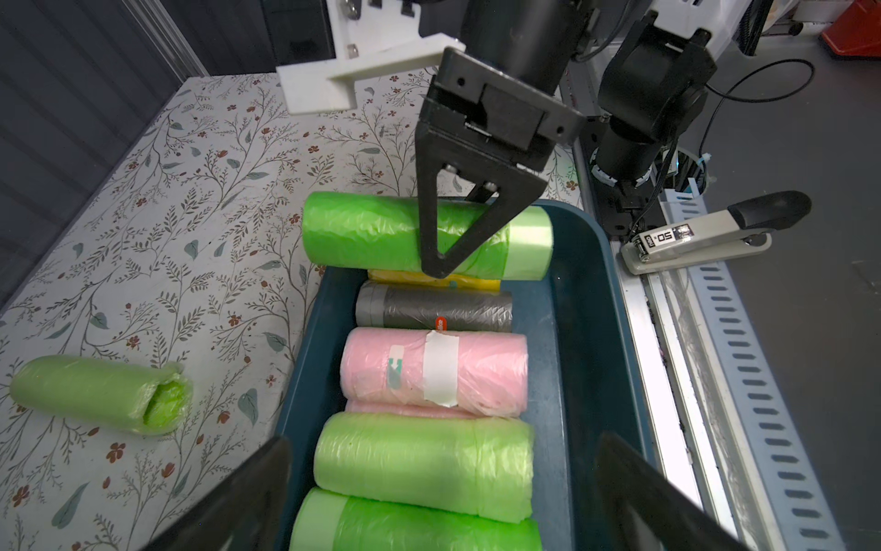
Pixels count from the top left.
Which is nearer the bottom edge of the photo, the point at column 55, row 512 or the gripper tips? the point at column 55, row 512
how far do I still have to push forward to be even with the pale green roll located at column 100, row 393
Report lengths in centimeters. 13.1
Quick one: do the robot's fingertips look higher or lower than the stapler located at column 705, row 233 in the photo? lower
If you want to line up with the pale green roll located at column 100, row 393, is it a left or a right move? left
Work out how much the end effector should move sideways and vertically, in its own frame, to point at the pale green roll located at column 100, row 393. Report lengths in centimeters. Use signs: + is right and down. [-29.3, 11.8]
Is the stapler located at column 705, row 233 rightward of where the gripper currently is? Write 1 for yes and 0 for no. 1
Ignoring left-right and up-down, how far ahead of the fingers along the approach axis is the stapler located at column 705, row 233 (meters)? 0.214
